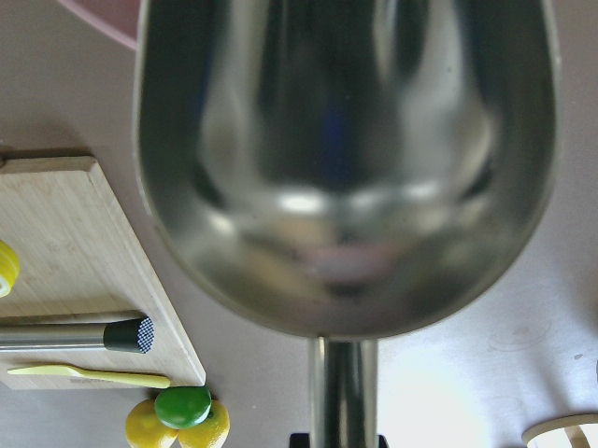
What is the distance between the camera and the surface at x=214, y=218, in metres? 0.135 m
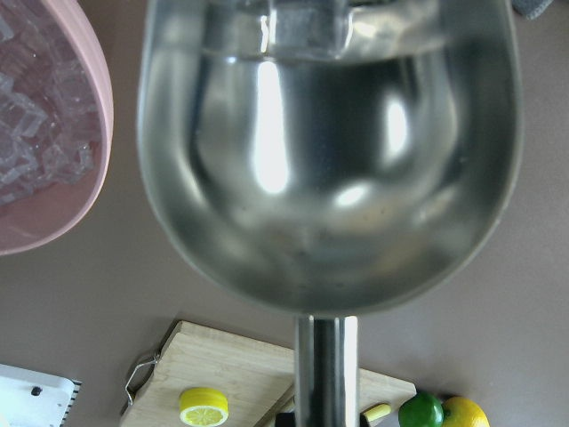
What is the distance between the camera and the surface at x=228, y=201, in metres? 0.113 m
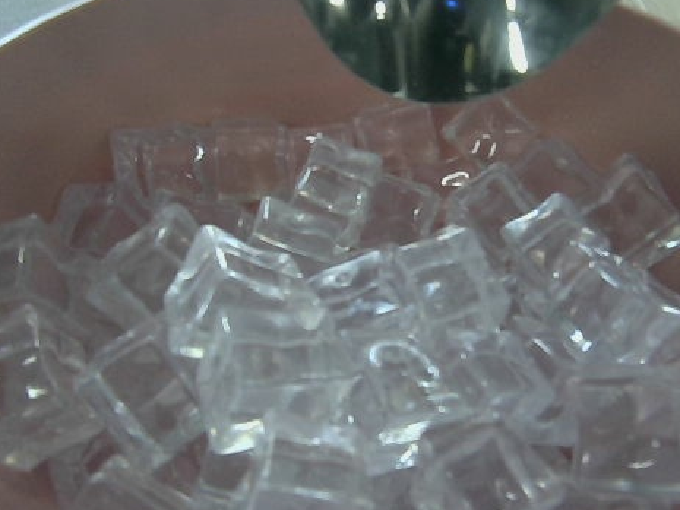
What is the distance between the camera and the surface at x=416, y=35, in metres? 0.153 m
